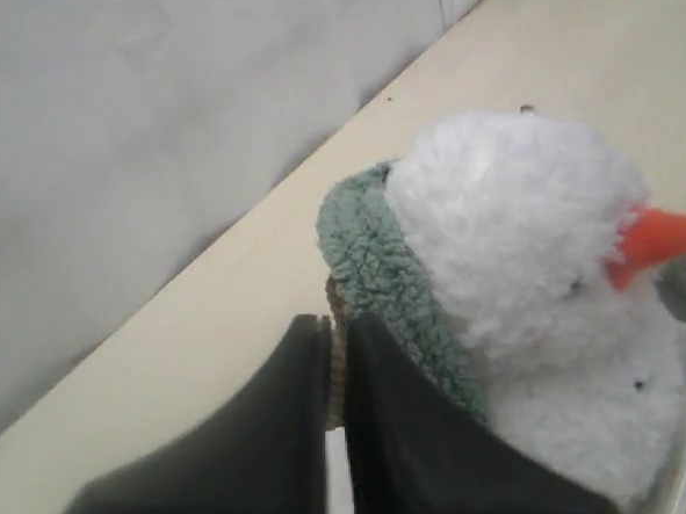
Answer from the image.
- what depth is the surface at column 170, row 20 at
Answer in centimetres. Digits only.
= 40.6
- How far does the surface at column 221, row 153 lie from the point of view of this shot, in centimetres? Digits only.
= 48.2
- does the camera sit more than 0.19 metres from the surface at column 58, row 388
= Yes.
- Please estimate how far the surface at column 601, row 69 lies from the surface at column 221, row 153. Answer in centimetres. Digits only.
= 38.1
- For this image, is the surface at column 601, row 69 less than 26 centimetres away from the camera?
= No.
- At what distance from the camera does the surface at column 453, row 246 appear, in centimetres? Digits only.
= 18.1
